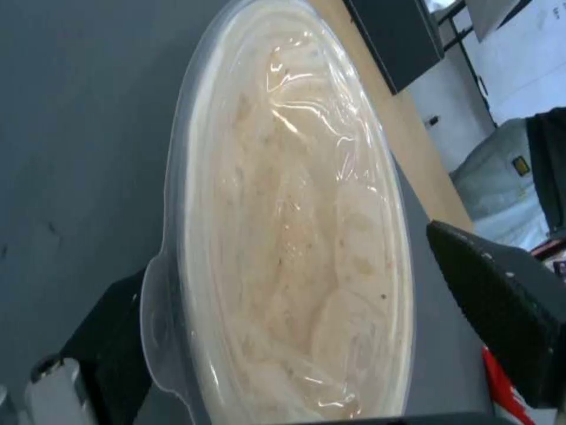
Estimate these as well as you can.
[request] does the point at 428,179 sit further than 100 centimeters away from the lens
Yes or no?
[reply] No.
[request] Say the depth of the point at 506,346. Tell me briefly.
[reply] Seen from the camera, the point at 506,346 lies at a depth of 8.1 centimeters.
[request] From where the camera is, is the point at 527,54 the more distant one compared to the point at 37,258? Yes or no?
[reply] Yes.
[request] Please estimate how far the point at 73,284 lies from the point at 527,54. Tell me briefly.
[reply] The 3D distance between the point at 73,284 and the point at 527,54 comes to 277.2 centimeters.
